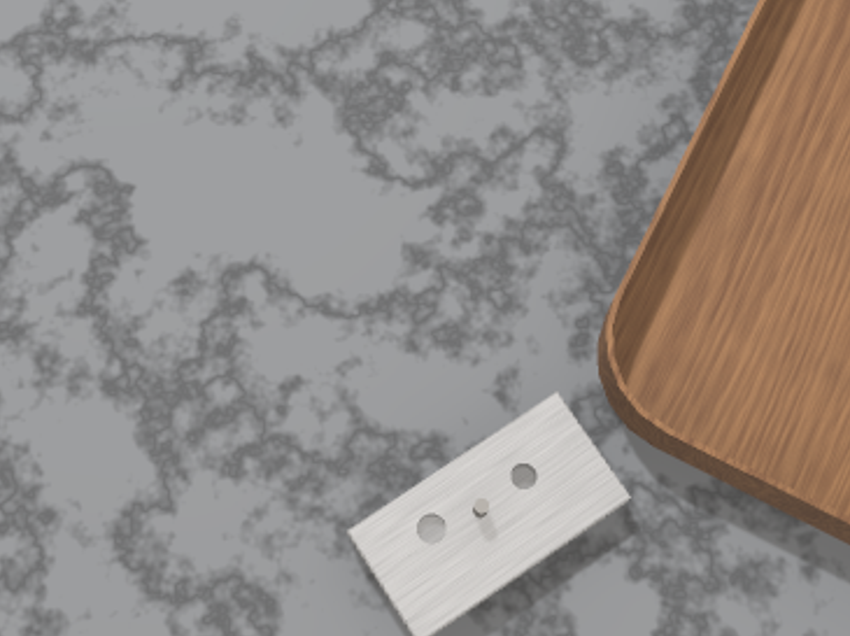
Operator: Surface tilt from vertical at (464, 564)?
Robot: 90°.
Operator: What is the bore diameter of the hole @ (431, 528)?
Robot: 0.009 metres.
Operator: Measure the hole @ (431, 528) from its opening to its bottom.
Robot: 0.004 metres.
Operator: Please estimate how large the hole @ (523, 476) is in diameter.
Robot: 0.008 metres.
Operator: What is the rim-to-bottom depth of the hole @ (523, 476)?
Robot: 0.007 metres.
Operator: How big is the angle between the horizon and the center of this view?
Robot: 75°.
